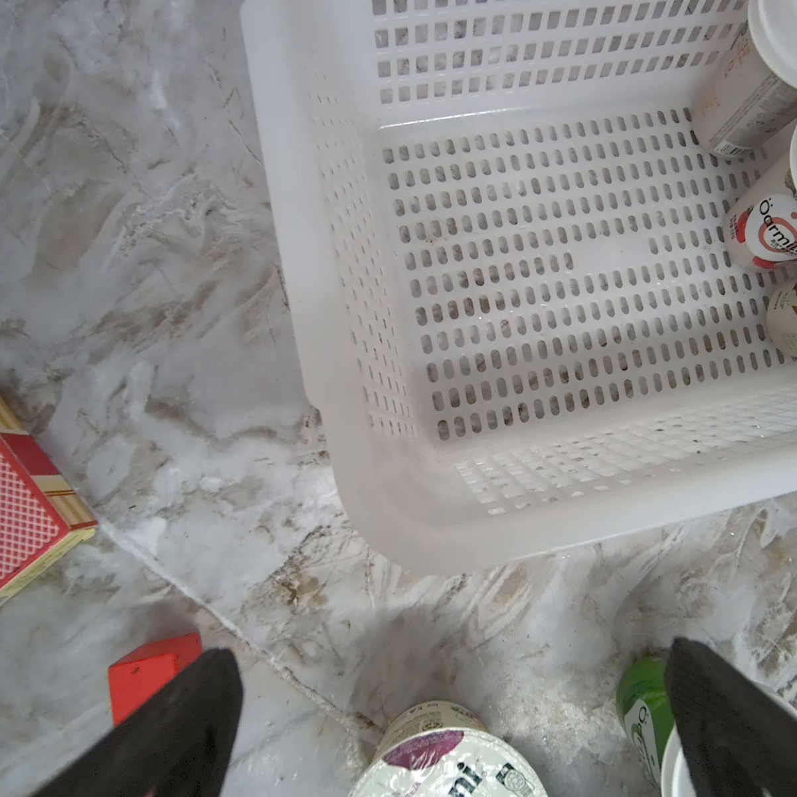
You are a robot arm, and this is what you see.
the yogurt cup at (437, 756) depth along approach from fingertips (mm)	41
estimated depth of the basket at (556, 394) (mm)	257
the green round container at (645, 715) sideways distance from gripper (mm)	right by 93
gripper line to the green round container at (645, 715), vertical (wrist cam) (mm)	down by 134
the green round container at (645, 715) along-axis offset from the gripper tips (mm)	69
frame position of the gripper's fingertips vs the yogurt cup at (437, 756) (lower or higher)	higher
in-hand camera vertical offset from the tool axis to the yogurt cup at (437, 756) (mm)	down by 113
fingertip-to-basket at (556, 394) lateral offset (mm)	right by 58
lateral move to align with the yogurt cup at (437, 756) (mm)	left by 8
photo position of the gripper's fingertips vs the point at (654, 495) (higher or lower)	lower
